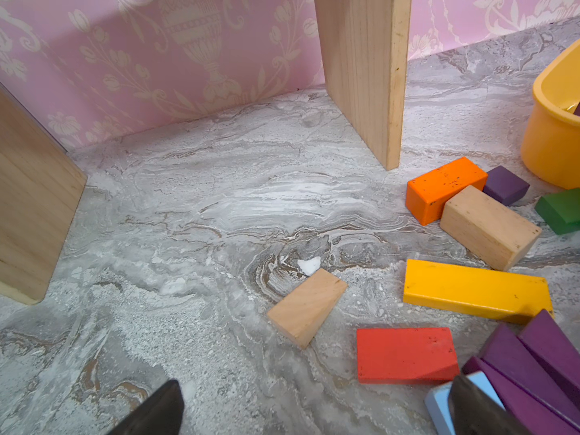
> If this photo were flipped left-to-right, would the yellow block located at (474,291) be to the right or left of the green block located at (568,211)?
right
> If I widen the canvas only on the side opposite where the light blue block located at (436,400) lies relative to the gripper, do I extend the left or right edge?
left
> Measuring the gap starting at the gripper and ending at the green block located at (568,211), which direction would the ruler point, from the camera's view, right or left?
right
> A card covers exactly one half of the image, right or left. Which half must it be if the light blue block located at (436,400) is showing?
left
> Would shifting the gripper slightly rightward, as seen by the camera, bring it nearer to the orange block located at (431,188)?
yes
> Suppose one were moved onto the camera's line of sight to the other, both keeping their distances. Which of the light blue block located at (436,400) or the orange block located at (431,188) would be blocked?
the orange block
